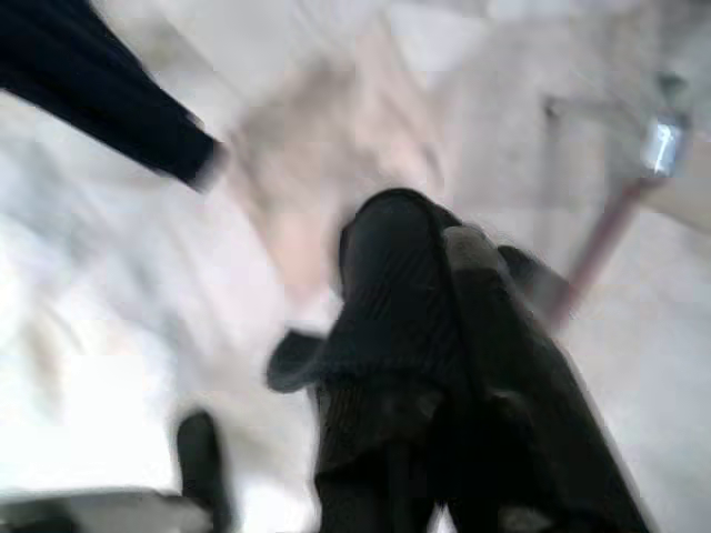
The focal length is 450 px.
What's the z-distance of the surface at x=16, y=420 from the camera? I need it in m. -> I'd estimate 0.673 m.
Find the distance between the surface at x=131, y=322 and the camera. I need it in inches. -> Maybe 26.8 in.
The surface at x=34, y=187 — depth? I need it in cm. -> It's about 75.9 cm away.
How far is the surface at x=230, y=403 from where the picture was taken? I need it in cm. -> It's 64.7 cm away.
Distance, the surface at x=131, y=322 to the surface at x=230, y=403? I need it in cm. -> I'd say 19.9 cm.
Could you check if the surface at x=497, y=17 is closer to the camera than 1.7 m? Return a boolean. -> True
